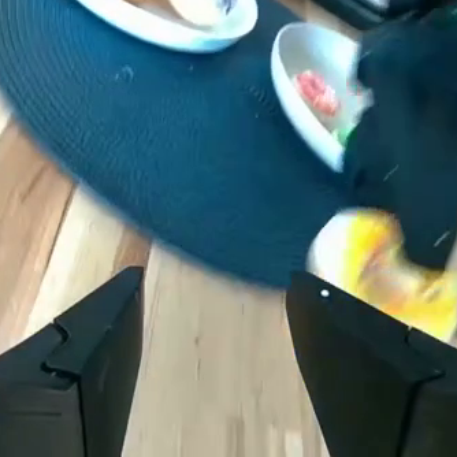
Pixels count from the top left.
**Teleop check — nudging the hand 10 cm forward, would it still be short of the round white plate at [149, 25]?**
yes

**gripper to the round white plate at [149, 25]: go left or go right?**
left

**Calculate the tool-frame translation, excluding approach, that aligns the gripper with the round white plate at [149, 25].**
left: 3.5 cm and up: 7.5 cm

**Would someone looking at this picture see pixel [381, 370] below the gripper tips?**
yes

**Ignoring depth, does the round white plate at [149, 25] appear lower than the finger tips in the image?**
no

